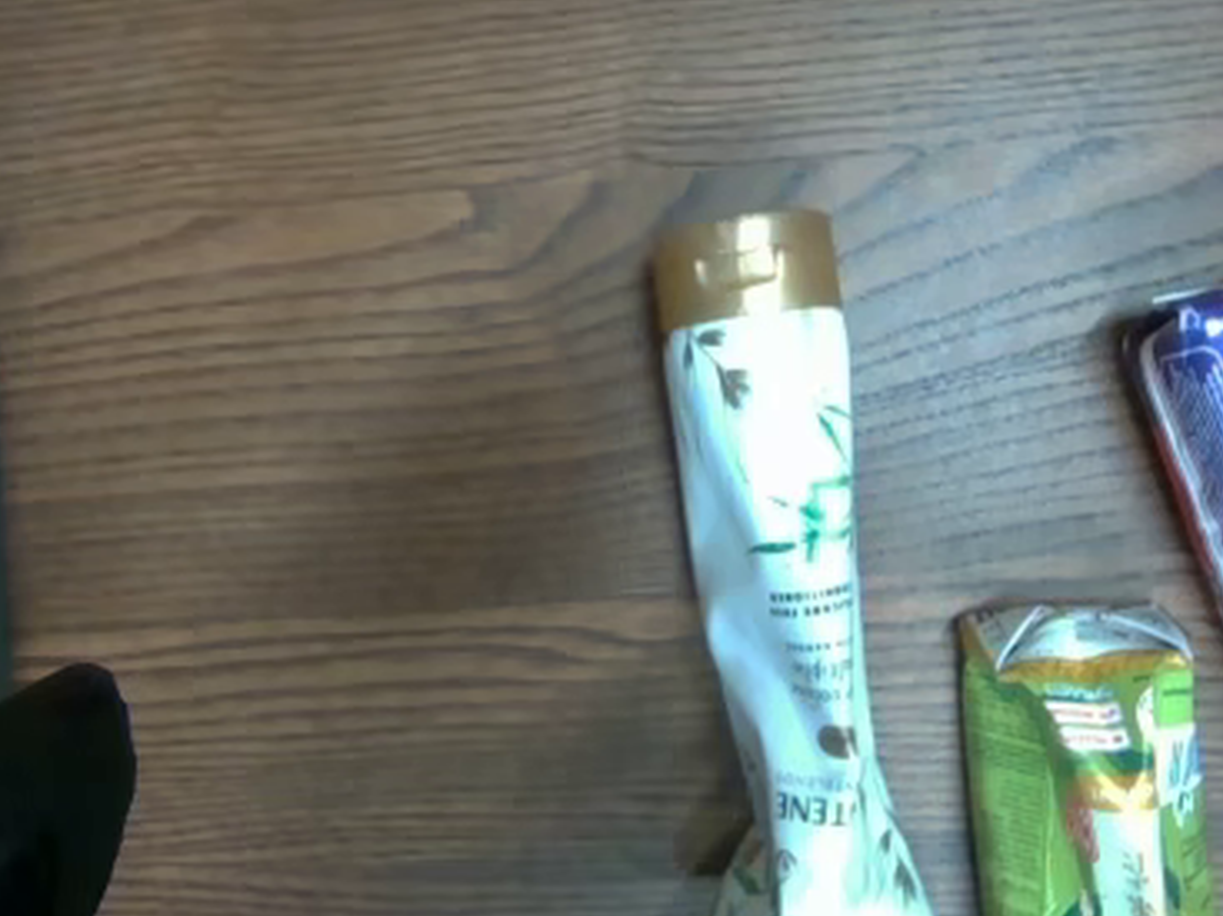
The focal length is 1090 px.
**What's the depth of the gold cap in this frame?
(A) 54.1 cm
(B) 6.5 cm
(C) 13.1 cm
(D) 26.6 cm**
(D)

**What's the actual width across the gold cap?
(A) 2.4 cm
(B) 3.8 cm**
(A)

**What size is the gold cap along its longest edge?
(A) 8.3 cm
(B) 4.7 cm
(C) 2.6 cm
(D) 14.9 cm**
(B)

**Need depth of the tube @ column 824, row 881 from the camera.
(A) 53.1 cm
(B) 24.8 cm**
(B)

